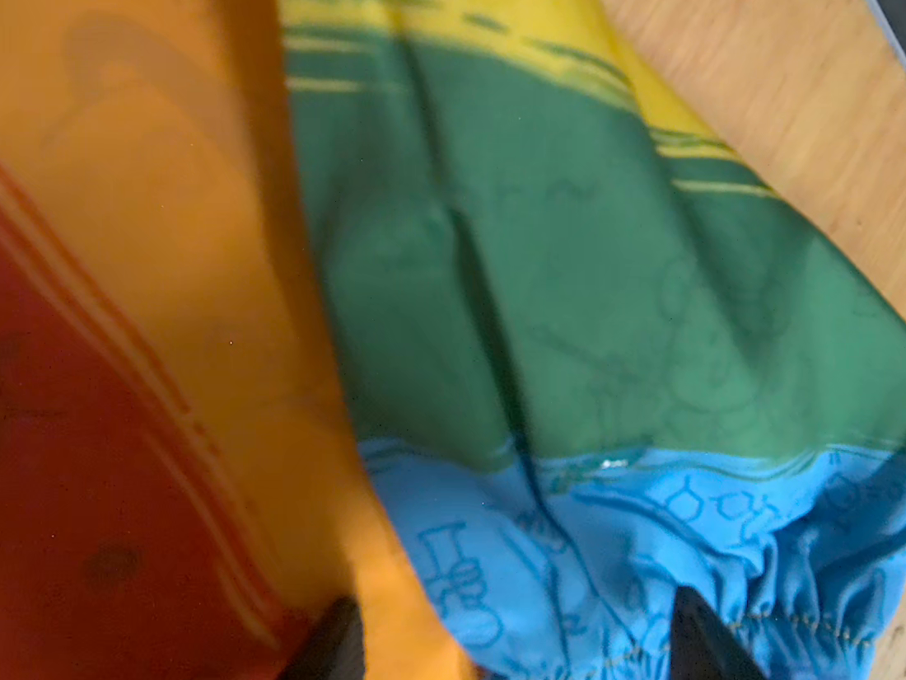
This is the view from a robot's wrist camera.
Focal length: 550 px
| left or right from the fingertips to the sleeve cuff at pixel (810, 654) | Right. |
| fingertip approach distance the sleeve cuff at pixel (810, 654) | 1 centimetre. |
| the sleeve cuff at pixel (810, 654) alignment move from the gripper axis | Go 2.5 inches to the right and 0.9 inches down. |
